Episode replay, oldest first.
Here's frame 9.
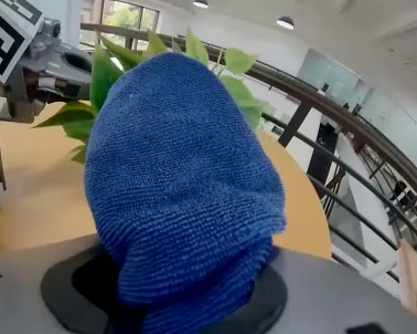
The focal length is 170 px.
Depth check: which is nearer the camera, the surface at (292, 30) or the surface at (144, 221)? the surface at (144, 221)
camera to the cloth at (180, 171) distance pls 75 millimeters
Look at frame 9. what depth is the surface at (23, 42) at 67 millimeters
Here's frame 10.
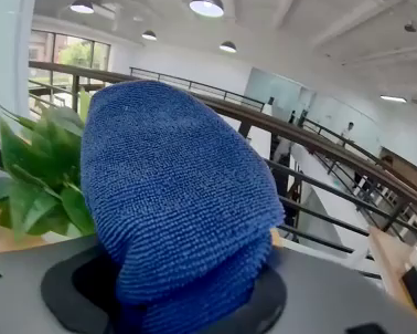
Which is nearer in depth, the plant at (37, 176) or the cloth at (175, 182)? the cloth
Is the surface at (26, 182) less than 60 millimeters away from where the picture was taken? no
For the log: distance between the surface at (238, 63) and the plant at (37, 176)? 5958 millimeters
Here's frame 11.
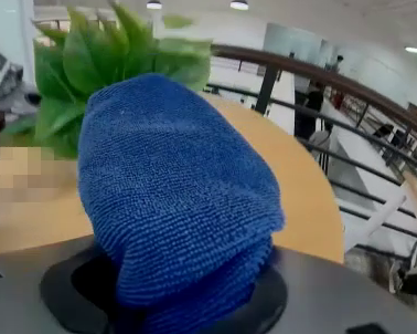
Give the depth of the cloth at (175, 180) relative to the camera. 75 millimeters
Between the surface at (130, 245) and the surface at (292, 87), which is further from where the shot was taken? the surface at (292, 87)
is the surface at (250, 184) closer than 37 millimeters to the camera no
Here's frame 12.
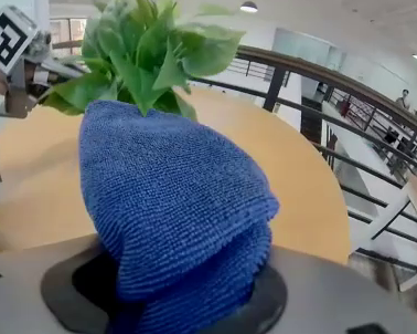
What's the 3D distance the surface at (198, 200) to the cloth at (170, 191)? 12 millimeters
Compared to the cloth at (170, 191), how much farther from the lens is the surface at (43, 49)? 61 millimeters
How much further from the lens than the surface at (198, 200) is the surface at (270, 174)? 309 millimeters
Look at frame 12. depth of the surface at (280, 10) 3664 millimeters
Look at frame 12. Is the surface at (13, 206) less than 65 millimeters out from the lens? no
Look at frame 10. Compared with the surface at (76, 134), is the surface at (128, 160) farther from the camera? no
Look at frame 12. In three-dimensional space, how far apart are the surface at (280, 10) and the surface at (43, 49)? 6071 millimeters
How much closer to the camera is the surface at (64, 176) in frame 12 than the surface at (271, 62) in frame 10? 4494 millimeters
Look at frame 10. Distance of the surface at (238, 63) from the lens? 4913 millimeters
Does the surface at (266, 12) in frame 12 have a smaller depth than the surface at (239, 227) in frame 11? no
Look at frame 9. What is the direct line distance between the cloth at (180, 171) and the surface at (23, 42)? 192 millimeters
